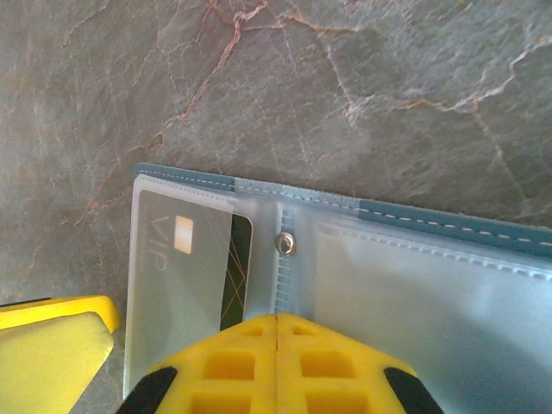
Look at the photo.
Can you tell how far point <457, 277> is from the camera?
About 6.6 cm.
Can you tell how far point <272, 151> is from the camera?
About 10.1 cm.
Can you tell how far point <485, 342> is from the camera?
About 6.3 cm.
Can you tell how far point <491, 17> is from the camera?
About 6.6 cm.
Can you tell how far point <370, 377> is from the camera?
About 6.1 cm.
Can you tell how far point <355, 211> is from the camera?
About 8.2 cm.
